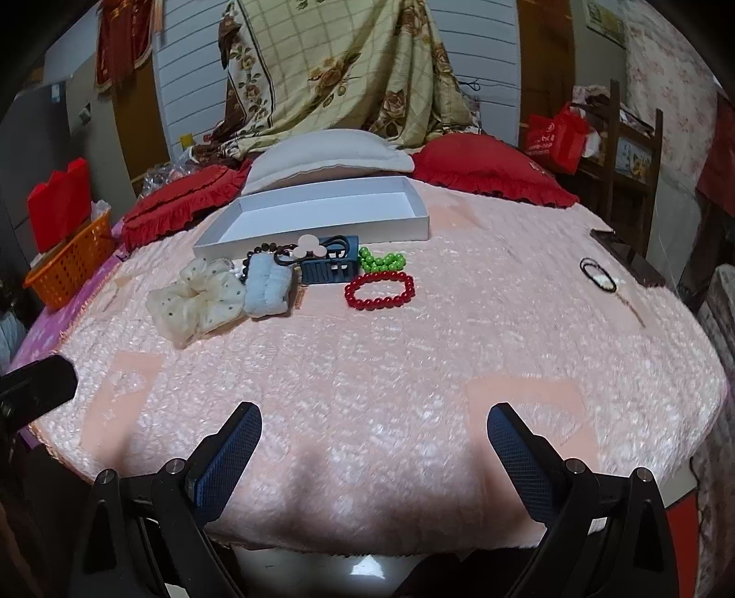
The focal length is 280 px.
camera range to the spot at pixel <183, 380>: 0.21 m
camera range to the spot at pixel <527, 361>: 0.21 m
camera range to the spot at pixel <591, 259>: 0.31 m
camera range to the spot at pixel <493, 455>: 0.16 m
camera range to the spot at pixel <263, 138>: 0.85 m
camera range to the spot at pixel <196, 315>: 0.25 m
